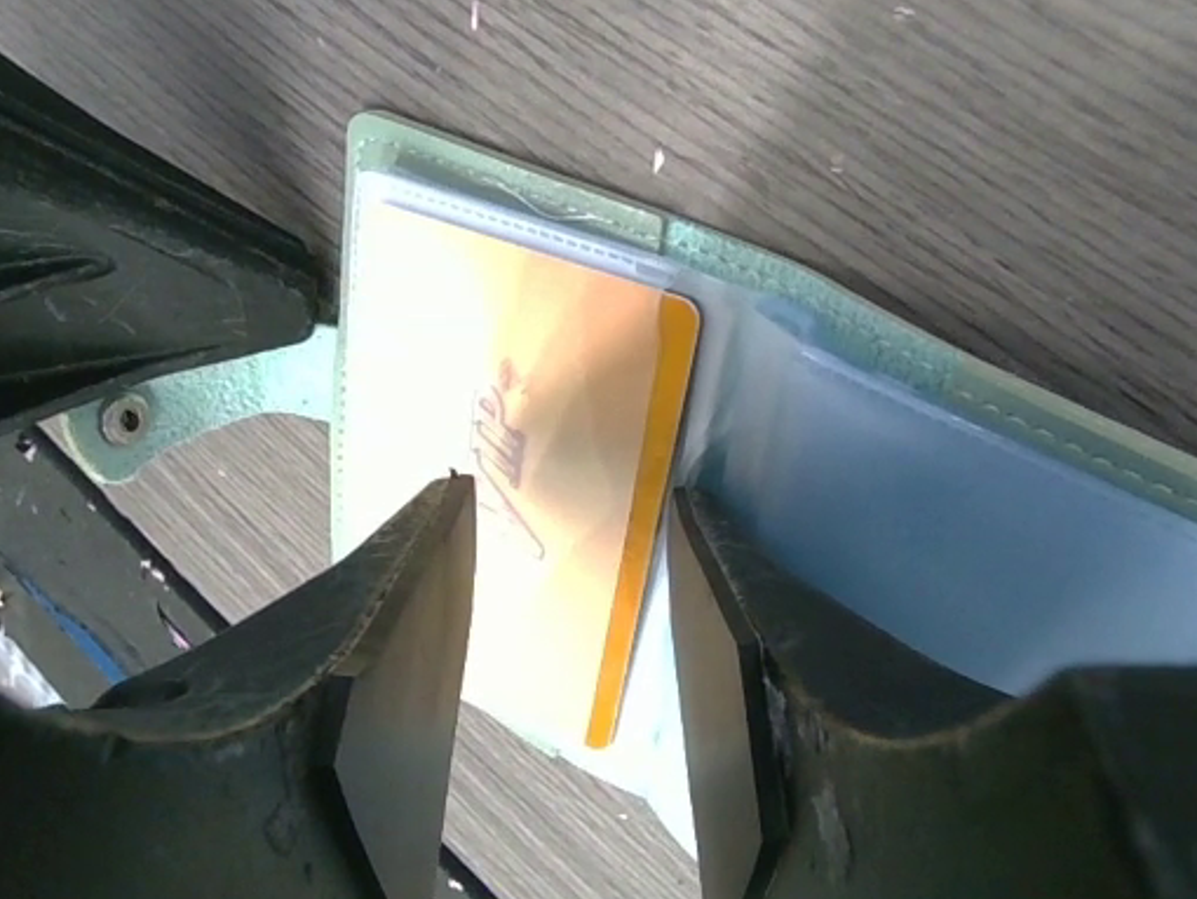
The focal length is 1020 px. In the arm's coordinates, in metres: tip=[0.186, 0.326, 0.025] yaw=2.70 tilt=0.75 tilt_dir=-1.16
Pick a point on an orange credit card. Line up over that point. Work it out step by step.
Orange credit card: at (517, 355)
Going straight down, the gripper lands at: (588, 490)
Offset right in the image ≈ -0.013 m
Offset up in the image ≈ 0.019 m
Image right, in the arm's axes = (cos(yaw), sin(yaw)) = (cos(2.70), sin(2.70)) = (-0.904, 0.427)
Image up, in the arm's axes = (-sin(yaw), cos(yaw)) = (-0.427, -0.904)
Move = offset right * image right + offset up * image up = -0.013 * (-0.904, 0.427) + 0.019 * (-0.427, -0.904) = (0.004, -0.023) m
New position = tip + move = (0.186, 0.326) + (0.004, -0.023) = (0.190, 0.303) m
Distance to move = sqrt(0.004^2 + (-0.023)^2) = 0.023 m
Lined up before moving (within 0.02 m)? 0.023 >= 0.02, so no
